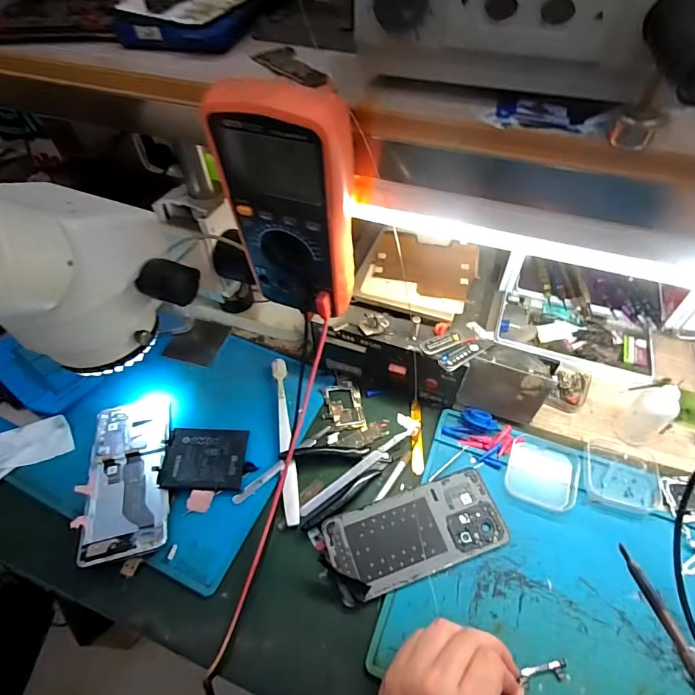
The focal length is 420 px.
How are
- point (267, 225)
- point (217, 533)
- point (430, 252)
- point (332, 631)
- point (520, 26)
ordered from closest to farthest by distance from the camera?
point (520, 26)
point (267, 225)
point (332, 631)
point (217, 533)
point (430, 252)

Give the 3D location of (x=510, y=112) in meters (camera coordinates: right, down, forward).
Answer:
(0.097, -0.139, 0.251)

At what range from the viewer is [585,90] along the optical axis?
0.779ft

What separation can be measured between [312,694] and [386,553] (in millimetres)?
113

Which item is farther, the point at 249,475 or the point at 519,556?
the point at 249,475

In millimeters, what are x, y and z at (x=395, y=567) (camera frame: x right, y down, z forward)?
(41, 189, 364)

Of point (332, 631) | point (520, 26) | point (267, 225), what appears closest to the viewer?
point (520, 26)

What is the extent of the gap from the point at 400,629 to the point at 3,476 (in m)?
0.401

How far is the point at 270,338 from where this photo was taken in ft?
1.761

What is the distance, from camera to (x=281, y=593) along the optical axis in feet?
1.177

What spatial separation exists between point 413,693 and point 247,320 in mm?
401

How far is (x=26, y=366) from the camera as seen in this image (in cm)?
46.5

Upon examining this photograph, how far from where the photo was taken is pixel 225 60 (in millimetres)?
311

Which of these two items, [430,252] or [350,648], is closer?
[350,648]

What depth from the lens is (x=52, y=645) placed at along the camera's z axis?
93.6 cm

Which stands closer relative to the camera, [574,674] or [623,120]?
[623,120]

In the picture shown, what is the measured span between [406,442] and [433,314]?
134 mm

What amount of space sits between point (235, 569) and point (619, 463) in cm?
37.6

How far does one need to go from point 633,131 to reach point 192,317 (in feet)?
1.542

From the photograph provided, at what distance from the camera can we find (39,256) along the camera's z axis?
0.761 feet

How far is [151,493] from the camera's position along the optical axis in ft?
1.316

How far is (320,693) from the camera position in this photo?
12.31 inches

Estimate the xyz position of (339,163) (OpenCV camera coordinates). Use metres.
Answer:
(-0.005, -0.112, 0.258)
